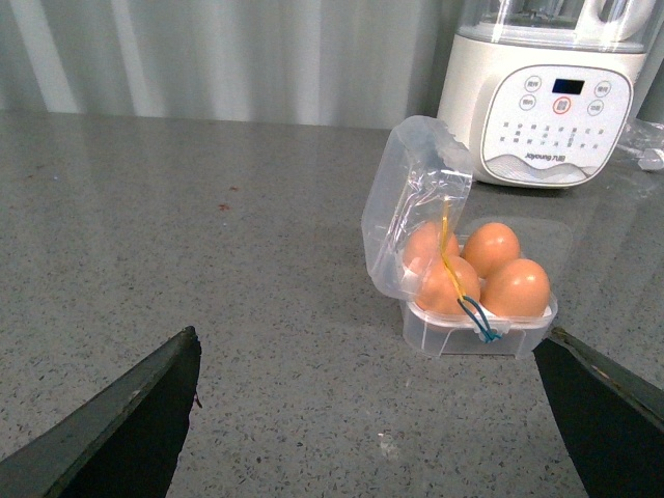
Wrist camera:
Q: Which is more close to camera, the box at (524, 334) or the spot at pixel (341, 142)?
A: the box at (524, 334)
Q: Tell me the distance between the camera and the spot at pixel (316, 243). Report lengths in mm.
A: 386 millimetres
Q: Is the spot at pixel (654, 228) nearer the camera than the spot at pixel (636, 182) is? Answer yes or no.
A: yes
Q: What's the range from the camera to the spot at pixel (199, 249) in mm?
A: 368 millimetres
Q: What depth does the camera see the spot at pixel (472, 38) at in mm?
A: 475 millimetres
Q: camera to the spot at pixel (26, 386) distance pls
Report lengths in mm.
A: 234 millimetres
